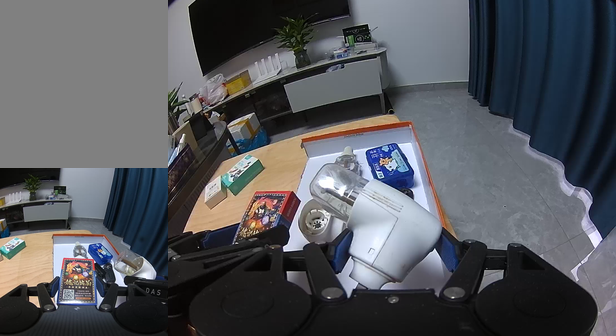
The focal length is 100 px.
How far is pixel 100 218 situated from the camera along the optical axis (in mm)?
1835

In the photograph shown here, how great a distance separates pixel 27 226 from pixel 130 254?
1602mm

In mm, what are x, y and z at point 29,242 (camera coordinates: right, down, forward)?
(-245, -48, 388)

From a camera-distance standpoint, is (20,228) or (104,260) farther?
(20,228)

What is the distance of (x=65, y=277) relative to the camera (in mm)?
143

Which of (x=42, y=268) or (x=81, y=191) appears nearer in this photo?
(x=42, y=268)

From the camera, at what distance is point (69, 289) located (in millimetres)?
129

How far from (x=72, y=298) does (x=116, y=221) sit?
1.50 m

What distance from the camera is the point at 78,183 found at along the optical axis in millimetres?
1287

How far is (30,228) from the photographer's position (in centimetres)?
129.7

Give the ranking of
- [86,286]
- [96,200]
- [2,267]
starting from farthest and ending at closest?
[96,200], [2,267], [86,286]

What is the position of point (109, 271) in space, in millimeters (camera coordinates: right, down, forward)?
(79, 59, 290)

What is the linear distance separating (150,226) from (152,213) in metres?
0.16

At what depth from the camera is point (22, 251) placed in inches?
13.12

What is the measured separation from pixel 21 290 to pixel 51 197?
135.2 centimetres

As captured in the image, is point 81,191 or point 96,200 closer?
point 81,191

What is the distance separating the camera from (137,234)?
1.08 metres

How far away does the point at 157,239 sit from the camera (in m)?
0.84

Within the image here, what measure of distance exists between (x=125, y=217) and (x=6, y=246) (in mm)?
1452

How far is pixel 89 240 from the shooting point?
42.3cm

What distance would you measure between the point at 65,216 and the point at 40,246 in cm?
95.4

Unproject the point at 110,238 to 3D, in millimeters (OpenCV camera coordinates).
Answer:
(391, -194, 1375)

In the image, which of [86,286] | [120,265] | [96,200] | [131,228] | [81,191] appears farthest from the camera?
[96,200]
